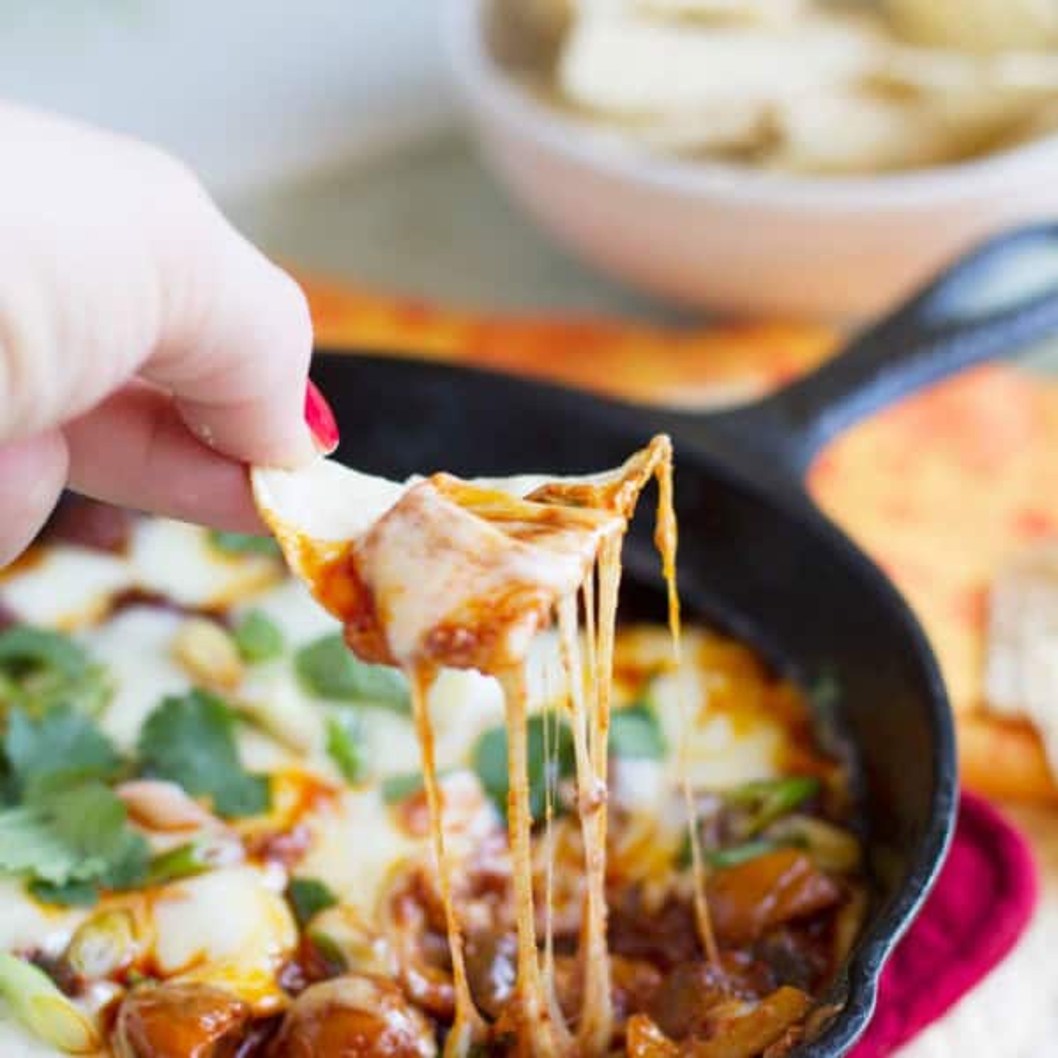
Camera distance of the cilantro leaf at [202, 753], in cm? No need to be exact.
51 centimetres

